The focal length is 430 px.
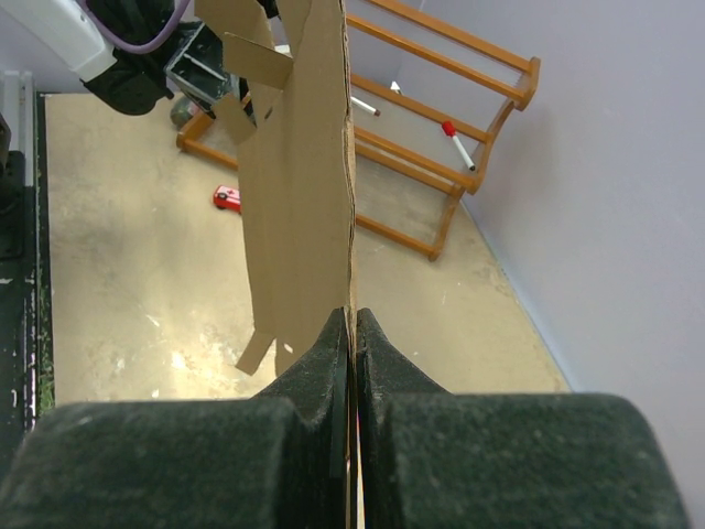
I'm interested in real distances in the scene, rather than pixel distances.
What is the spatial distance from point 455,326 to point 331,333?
0.616 meters

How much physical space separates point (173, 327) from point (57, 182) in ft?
1.036

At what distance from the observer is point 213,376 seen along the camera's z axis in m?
0.571

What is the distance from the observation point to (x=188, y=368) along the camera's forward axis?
0.568 m

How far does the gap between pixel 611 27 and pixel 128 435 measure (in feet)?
2.372

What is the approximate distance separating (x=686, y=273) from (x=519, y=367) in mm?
269

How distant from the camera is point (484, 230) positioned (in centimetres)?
84.1

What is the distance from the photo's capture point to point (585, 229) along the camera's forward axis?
65.1cm

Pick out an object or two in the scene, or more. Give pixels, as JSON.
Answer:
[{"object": "wooden rack", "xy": [407, 166]}]

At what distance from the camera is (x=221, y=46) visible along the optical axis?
0.397 m

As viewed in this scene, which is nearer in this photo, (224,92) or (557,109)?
(224,92)

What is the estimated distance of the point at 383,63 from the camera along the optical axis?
89.2 centimetres

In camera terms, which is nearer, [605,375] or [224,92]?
[224,92]

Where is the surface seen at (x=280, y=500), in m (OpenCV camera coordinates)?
(-0.007, 0.019, 0.036)

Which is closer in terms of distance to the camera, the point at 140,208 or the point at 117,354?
the point at 117,354

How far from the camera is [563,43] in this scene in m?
0.633

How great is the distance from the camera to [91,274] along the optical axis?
60.3 centimetres

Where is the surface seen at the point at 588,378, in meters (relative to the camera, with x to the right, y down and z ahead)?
(0.365, 0.173, 0.685)
